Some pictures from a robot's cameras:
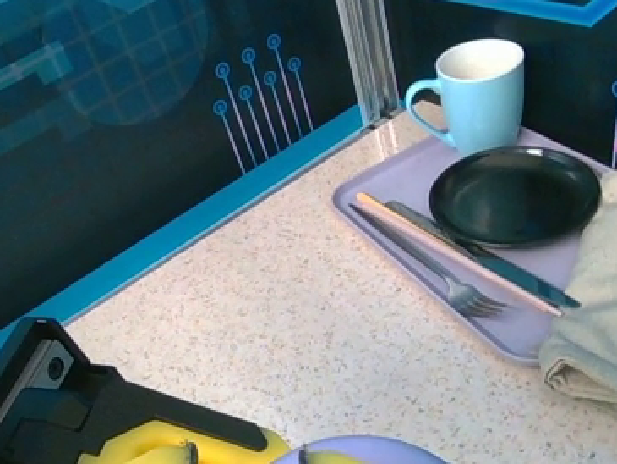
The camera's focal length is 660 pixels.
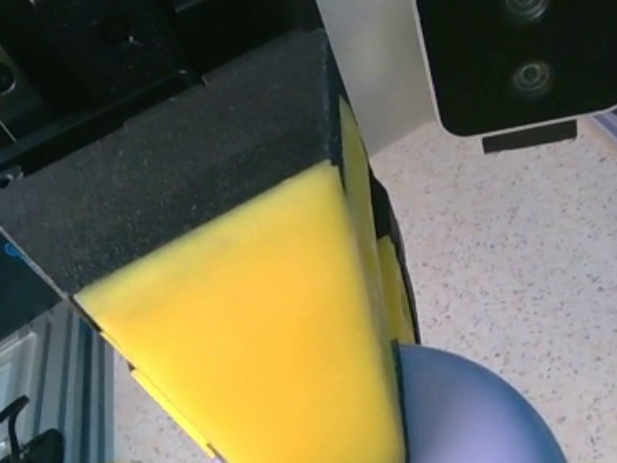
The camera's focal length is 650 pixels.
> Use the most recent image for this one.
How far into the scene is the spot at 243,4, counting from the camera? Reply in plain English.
It's about 0.116 meters away.
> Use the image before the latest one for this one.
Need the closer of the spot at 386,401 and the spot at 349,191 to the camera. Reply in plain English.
That's the spot at 386,401.
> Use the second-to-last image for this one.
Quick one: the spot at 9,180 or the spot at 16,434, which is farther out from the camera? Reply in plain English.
The spot at 9,180 is the more distant one.
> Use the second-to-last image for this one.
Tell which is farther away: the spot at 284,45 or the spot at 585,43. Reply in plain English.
It would be the spot at 284,45.
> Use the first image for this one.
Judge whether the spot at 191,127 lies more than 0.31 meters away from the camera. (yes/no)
Yes.
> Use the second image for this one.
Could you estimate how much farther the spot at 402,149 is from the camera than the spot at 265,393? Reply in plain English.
I'd say 0.572 meters.
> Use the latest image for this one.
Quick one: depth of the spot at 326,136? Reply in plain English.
It's about 0.084 meters away.
